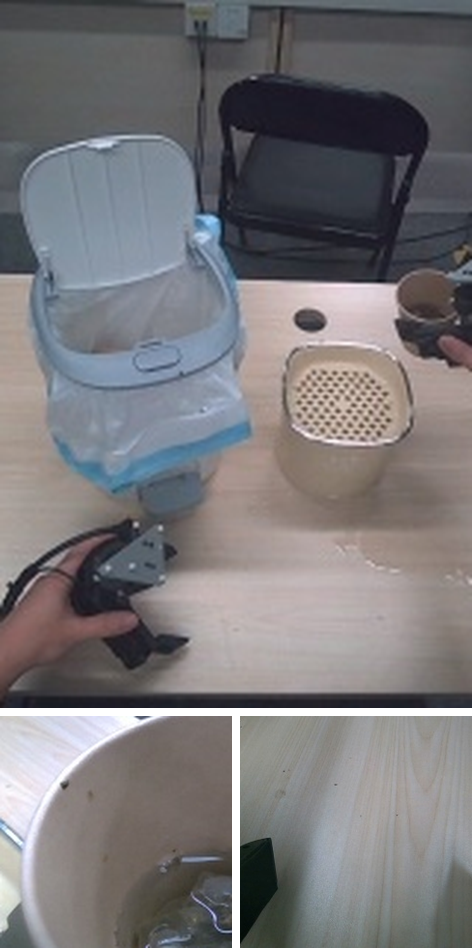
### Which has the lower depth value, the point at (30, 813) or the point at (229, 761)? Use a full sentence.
Weighing the point at (30, 813) against the point at (229, 761) for camera distance, the nearer is the point at (229, 761).

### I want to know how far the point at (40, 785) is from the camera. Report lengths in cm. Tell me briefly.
The point at (40, 785) is at a depth of 37.0 centimetres.

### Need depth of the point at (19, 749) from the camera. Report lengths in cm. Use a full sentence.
The camera sees the point at (19, 749) at a depth of 40.3 centimetres.

